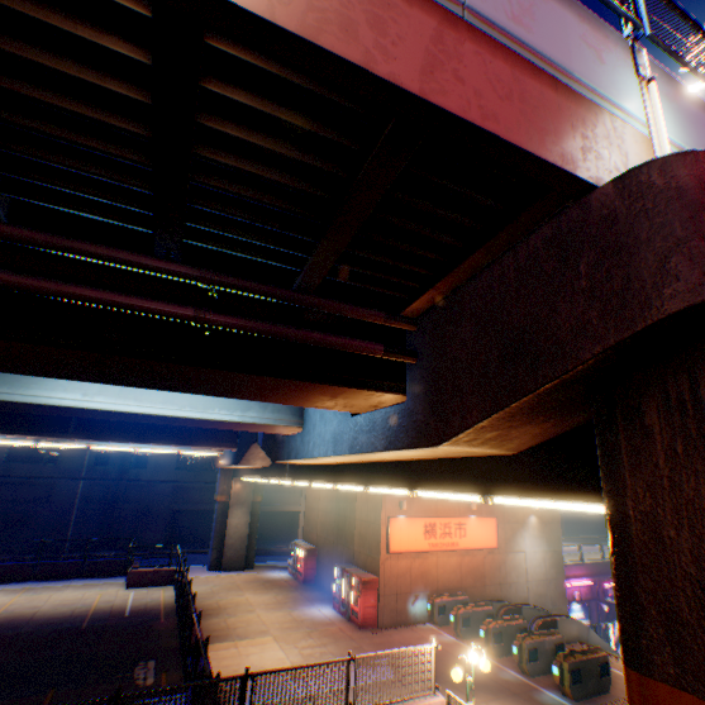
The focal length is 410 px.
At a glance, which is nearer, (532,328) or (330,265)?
(532,328)

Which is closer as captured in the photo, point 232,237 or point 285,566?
point 232,237

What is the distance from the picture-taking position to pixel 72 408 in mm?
9442

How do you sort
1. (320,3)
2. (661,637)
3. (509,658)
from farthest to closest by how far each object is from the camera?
(509,658), (661,637), (320,3)

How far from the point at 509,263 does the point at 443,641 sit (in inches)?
704

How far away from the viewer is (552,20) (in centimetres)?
421

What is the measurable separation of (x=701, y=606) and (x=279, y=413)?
366 inches

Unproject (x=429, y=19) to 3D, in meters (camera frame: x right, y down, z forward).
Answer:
(0.65, -2.76, 3.37)

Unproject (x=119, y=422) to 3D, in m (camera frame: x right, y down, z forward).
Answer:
(-10.70, 3.25, 19.25)

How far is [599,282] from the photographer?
11.7 ft

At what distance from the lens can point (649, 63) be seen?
5.03m

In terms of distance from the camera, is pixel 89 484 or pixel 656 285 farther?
pixel 89 484

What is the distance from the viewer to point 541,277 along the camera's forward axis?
419cm

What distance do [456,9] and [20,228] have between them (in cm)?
488

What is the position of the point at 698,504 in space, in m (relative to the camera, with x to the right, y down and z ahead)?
(2.71, 1.20, 3.03)

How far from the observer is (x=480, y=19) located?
3679mm

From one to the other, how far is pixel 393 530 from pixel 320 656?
594cm

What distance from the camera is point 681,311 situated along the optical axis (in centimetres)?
297

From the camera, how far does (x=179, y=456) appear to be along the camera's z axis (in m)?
38.9

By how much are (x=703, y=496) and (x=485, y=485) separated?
11.9 feet

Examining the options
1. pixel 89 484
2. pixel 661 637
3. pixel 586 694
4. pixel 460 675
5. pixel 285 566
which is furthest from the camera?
pixel 89 484

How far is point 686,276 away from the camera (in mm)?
2973

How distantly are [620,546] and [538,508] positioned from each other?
906 inches
